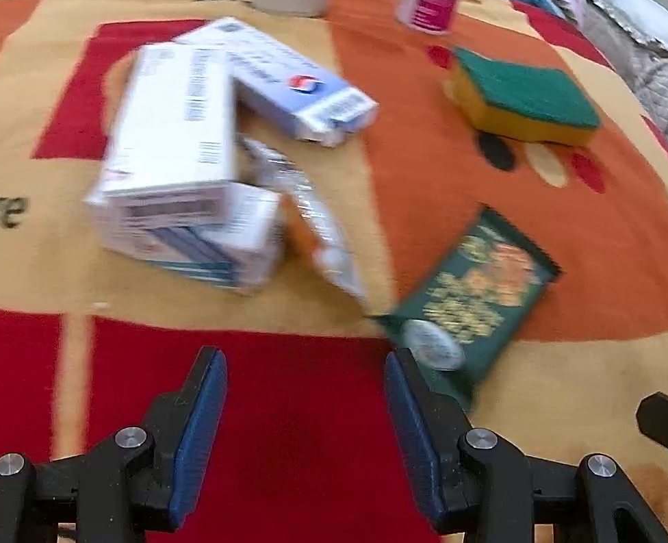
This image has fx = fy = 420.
Depth of the spot at pixel (614, 368) from the viewer? In centimeters, please. Digits only.
17.4

Can you see whether the spot at pixel (166, 461) or the spot at pixel (346, 504) is farther from the camera?
spot at pixel (346, 504)

closer one? the spot at pixel (400, 298) / the white boxes located at (174, 154)
Don't guess: give "None" if it isn't shown.
white boxes located at (174, 154)

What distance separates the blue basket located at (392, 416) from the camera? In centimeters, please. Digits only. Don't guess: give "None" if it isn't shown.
None

